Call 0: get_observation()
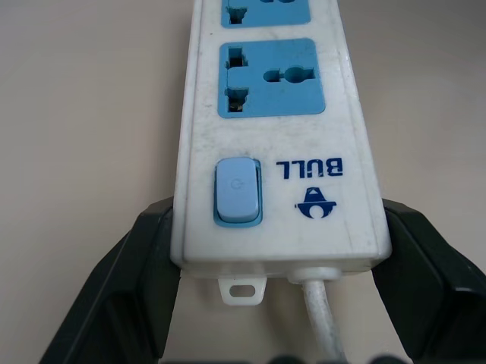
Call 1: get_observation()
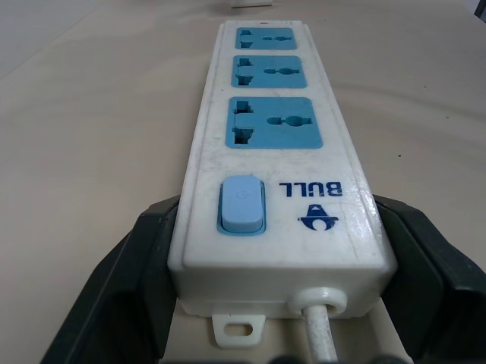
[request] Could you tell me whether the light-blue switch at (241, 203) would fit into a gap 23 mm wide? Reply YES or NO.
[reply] YES
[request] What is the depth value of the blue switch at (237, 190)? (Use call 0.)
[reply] 78 mm
